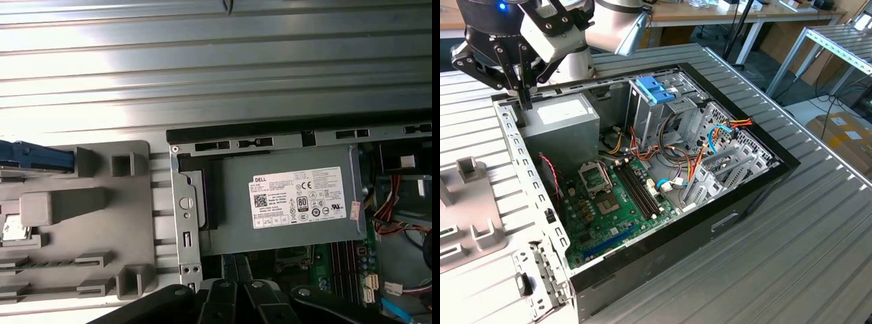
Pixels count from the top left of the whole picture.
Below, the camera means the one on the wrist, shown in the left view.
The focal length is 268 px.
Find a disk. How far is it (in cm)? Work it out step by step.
Position in the image: (33, 157)
Edge pixels: (36, 169), (38, 145)
Apparent size = √((38 - 36)² + (169 - 145)²) = 24 px
Real size ≈ 2.3 cm
Depth = focal length · real size / apparent size = 268 · 2.3 / 24 = 25.7 cm
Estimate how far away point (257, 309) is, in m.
0.09
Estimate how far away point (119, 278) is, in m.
0.32
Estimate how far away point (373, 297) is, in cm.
35.0
